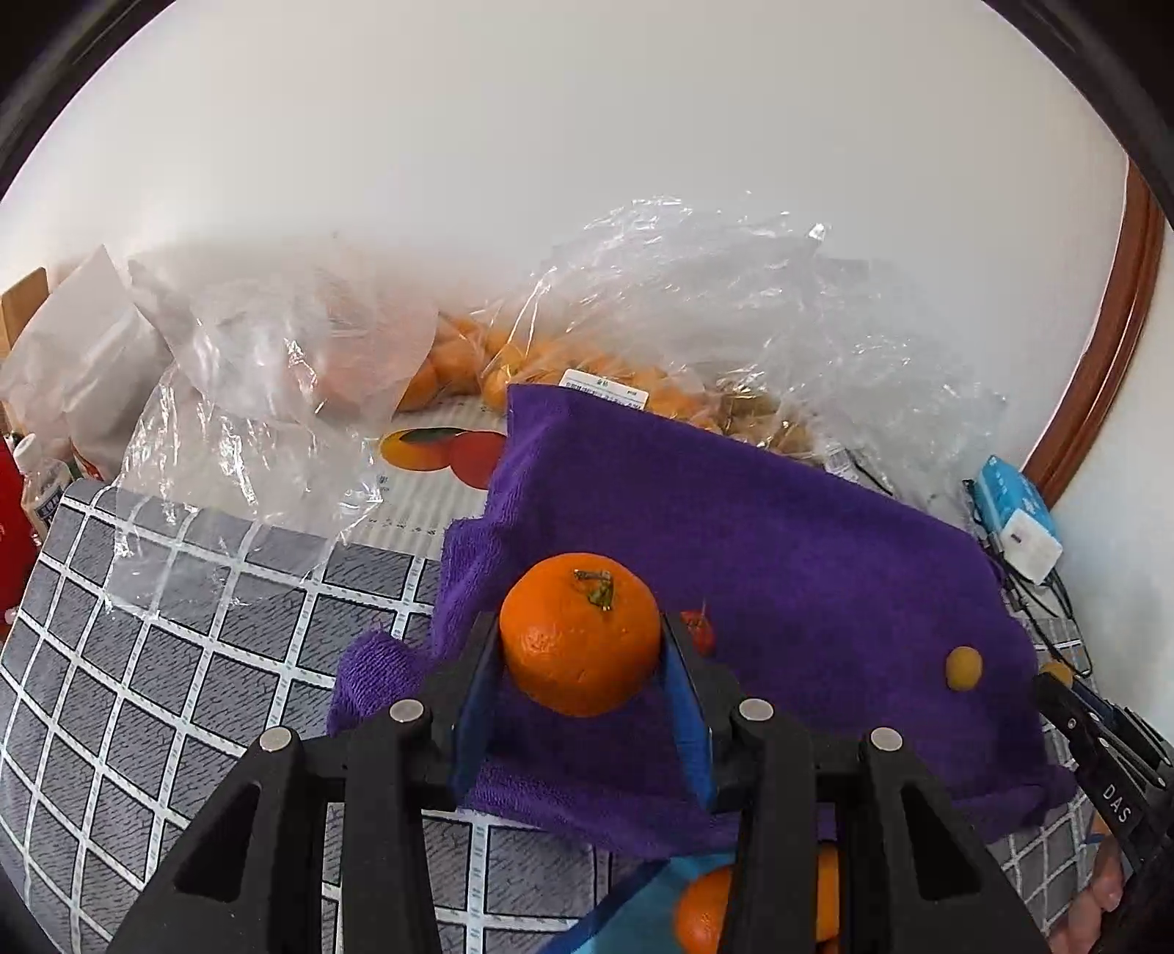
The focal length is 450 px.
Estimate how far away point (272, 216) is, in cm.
26.8
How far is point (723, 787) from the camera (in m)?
0.06
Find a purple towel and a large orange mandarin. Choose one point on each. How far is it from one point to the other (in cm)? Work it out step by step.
Purple towel: pixel (837, 597), depth ≈ 22.5 cm
Large orange mandarin: pixel (580, 621), depth ≈ 10.4 cm
Gap across the image ≈ 14.9 cm
Depth gap = 22.5 - 10.4 = 12.1 cm
Distance = sqrt(gap across the image^2 + depth gap^2) = sqrt(14.9^2 + 12.1^2) = 19.2 cm
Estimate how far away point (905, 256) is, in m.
0.28
